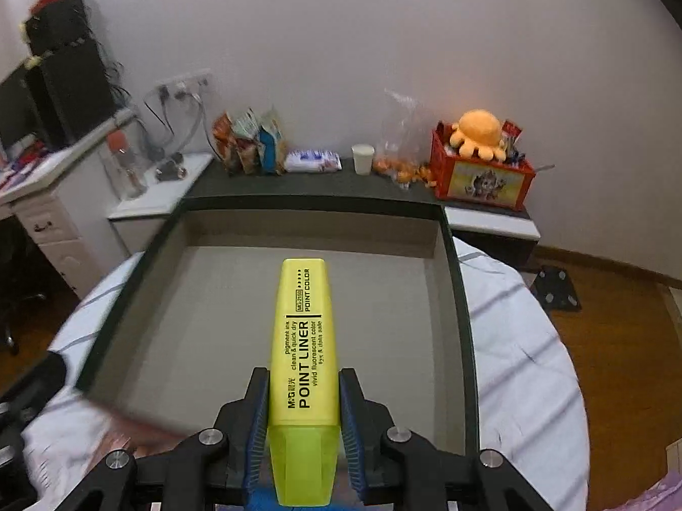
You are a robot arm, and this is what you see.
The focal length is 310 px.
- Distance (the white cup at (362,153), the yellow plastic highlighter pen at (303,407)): 1011 millimetres
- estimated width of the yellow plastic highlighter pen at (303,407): 24 millimetres
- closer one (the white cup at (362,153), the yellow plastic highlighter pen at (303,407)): The yellow plastic highlighter pen
